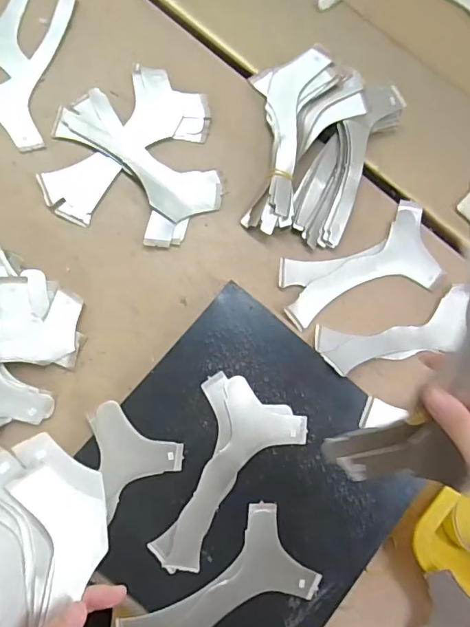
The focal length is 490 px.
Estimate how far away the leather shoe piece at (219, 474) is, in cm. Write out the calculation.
Endpoints: (286, 405), (158, 561)
Real size: about 20.4 cm
Apparent size = sqrt((286 - 158)^2 + (561 - 405)^2) = 202 px
Distance from the camera = focal length * real size / apparent size = 490 * 20.4 / 202 = 49.5 cm
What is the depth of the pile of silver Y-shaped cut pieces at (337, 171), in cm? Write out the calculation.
Endpoints: (327, 53), (242, 226)
Real size: about 21.6 cm
Apparent size = sqrt((327 - 242)^2 + (226 - 53)^2) = 193 px
Distance from the camera = focal length * real size / apparent size = 490 * 21.6 / 193 = 54.8 cm
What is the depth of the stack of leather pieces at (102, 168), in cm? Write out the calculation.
Endpoints: (36, 175), (219, 176)
Real size: about 20.0 cm
Apparent size = sqrt((219 - 36)^2 + (176 - 175)^2) = 183 px
Distance from the camera = focal length * real size / apparent size = 490 * 20.0 / 183 = 53.6 cm
